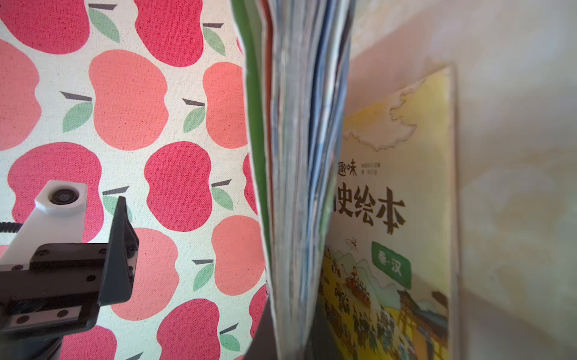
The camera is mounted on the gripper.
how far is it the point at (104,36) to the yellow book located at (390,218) I'd say 23.0 inches.
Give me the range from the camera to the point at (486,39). Roughly 2.7 inches.
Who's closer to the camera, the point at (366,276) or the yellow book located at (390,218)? The yellow book located at (390,218) is closer to the camera.
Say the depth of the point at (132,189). It's about 16.7 inches away.
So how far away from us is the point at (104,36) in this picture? 15.8 inches from the camera.
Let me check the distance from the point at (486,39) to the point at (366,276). ~4.9 inches
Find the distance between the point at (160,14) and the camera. It's roughly 17.0 inches from the lens.
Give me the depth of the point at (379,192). About 4.6 inches from the camera.
